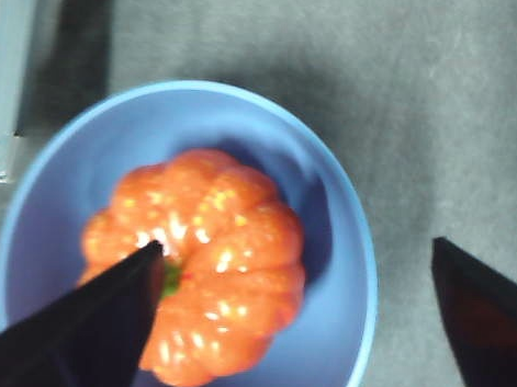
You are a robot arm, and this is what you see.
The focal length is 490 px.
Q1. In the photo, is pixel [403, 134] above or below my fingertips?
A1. Above.

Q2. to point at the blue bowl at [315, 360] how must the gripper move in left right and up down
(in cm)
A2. 0.6 cm to the right, 6.8 cm down.

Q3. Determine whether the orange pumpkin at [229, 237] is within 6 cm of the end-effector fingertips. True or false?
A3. True.

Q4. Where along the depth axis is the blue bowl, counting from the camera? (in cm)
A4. 17.9 cm.

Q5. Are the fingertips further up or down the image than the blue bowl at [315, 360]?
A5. Up.

